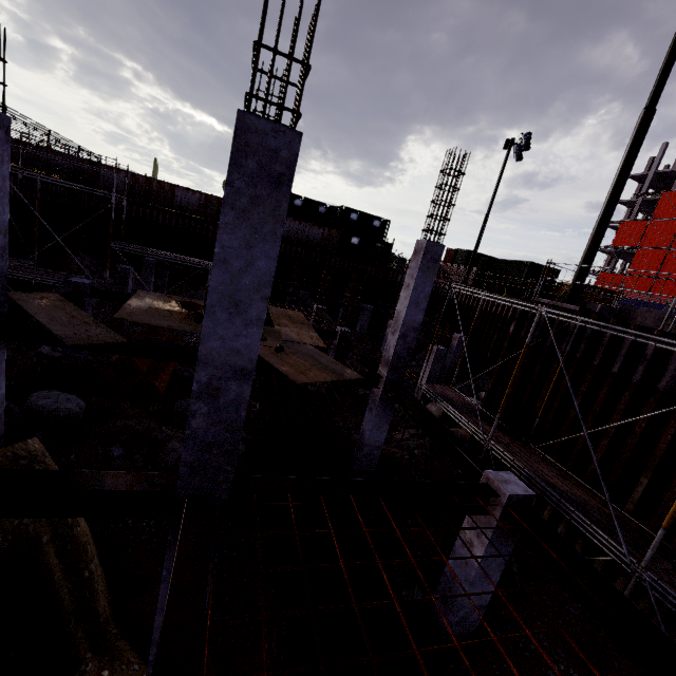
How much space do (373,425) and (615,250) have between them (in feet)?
212

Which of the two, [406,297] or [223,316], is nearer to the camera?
[223,316]

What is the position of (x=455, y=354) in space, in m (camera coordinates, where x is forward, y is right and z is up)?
(22.91, 7.98, -1.11)

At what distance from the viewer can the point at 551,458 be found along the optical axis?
9.40m

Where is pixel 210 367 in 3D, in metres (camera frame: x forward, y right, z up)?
(3.60, -1.36, -0.31)

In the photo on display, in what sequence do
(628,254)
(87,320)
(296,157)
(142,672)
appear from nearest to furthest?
1. (296,157)
2. (142,672)
3. (87,320)
4. (628,254)

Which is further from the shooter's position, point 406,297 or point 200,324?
point 200,324

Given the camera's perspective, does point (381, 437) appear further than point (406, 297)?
Yes

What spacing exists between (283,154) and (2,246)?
7641mm

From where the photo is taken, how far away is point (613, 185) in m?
9.88

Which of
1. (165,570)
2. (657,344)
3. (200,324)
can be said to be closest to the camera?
(165,570)

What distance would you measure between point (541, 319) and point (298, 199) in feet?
109

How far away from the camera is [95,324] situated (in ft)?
27.9

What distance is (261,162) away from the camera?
3.17 metres

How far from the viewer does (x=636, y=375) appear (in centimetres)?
795

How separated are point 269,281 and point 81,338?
6.42m

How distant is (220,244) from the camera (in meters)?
3.28

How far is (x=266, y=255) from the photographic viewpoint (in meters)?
3.42

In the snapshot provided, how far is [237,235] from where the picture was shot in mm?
3297

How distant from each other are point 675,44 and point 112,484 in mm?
15858

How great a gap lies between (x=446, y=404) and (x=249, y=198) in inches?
403

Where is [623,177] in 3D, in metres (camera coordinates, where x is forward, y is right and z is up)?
(9.71, 8.21, 4.60)

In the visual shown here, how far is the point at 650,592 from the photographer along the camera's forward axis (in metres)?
5.79
